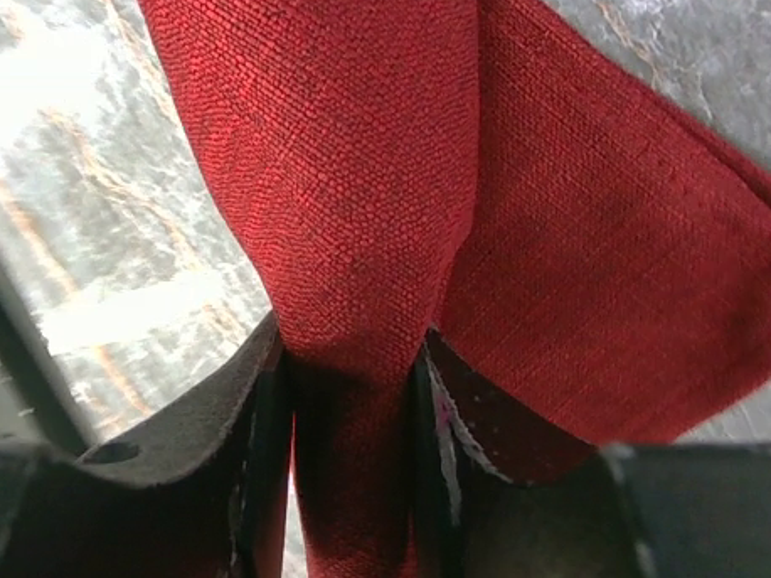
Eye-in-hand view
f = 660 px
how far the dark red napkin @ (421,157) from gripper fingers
Around 5.6cm.
